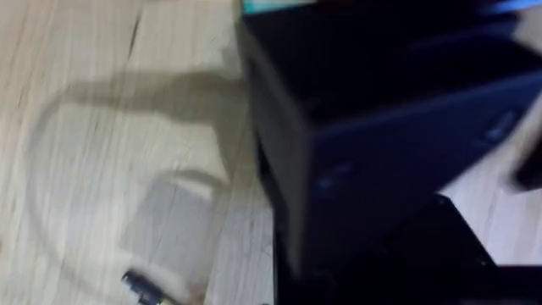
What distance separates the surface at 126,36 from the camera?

220 mm

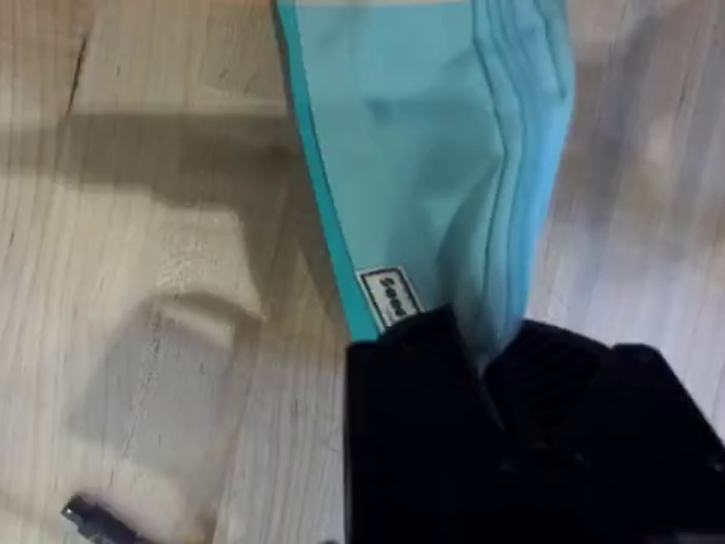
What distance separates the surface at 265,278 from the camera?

238 mm

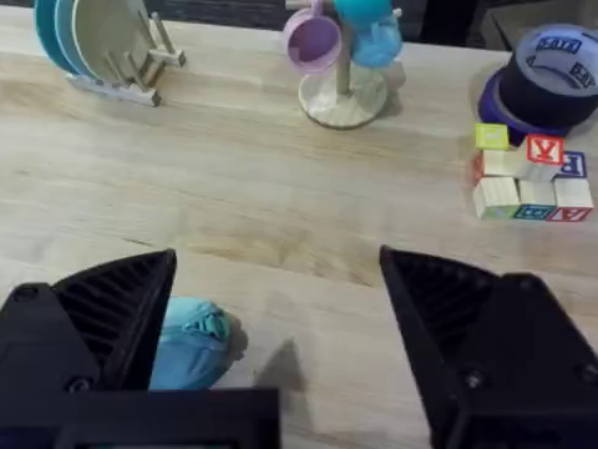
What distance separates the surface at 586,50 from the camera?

462 mm

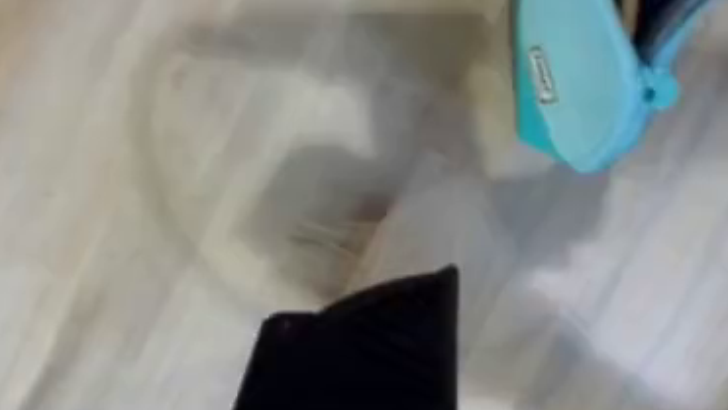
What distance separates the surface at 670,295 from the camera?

456 mm

